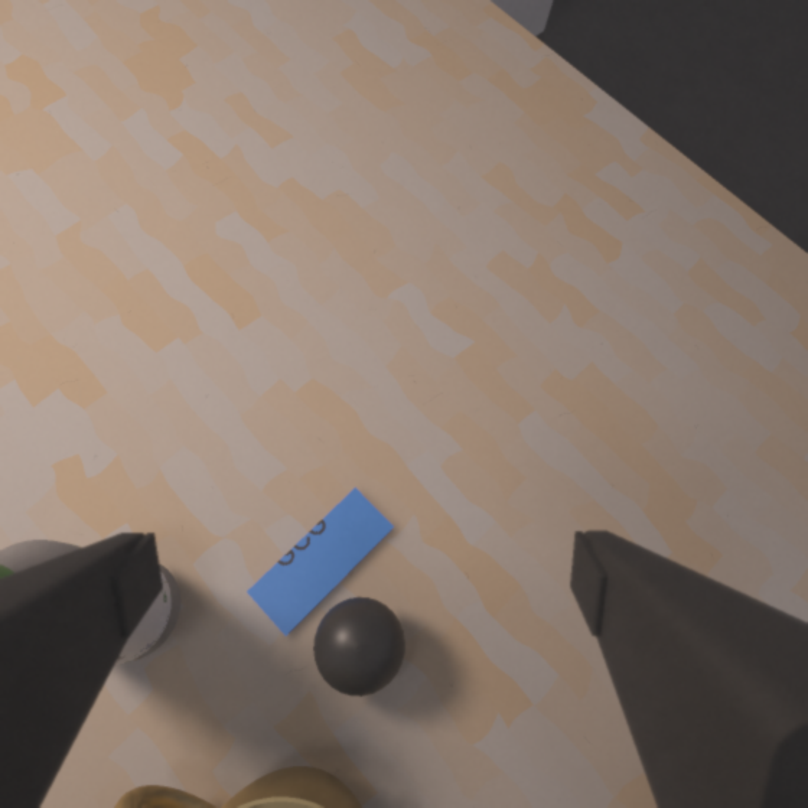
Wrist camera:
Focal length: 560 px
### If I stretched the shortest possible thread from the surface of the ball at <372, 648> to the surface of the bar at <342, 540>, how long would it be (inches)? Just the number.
0.5

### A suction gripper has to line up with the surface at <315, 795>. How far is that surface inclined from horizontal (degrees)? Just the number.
90

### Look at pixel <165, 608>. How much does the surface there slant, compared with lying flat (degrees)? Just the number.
90

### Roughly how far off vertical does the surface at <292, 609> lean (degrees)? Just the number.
90

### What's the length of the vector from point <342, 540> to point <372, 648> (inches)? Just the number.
2.6

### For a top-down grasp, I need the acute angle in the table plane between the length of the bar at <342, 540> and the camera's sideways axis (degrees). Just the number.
45

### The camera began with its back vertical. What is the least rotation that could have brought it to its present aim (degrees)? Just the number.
70

